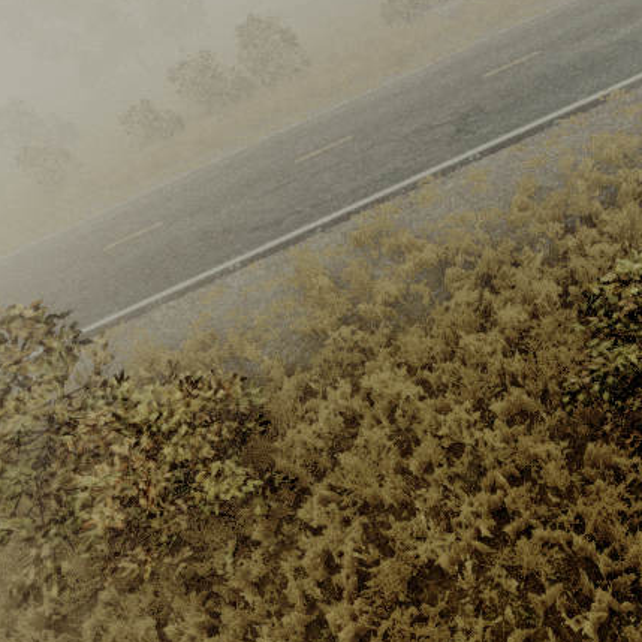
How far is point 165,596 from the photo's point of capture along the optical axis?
5.93 meters

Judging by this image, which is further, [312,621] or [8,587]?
[8,587]

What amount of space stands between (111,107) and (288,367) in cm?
3181

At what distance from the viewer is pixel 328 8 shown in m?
32.0

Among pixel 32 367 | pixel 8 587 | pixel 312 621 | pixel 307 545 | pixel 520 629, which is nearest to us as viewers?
pixel 520 629

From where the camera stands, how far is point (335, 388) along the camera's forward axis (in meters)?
7.41

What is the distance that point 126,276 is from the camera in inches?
483

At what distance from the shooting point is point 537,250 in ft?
24.6

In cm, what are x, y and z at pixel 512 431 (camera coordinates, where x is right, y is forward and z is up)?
(227, 547, -129)

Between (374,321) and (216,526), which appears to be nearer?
(216,526)

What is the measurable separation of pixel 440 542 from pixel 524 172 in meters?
7.38

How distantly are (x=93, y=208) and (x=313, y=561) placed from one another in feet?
52.5

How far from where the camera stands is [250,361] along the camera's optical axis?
841 centimetres

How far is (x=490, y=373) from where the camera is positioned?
5817 millimetres

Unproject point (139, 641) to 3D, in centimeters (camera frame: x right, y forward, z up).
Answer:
(-188, 564, -340)

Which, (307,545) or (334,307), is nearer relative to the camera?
(307,545)

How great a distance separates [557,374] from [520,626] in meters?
2.71

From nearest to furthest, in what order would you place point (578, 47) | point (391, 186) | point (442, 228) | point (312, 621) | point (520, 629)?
point (520, 629), point (312, 621), point (442, 228), point (391, 186), point (578, 47)

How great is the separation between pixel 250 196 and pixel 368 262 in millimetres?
5154

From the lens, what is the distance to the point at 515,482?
5.26 meters

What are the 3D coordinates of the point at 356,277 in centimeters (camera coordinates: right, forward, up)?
(68, 846, 80)

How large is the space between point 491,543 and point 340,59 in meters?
21.8
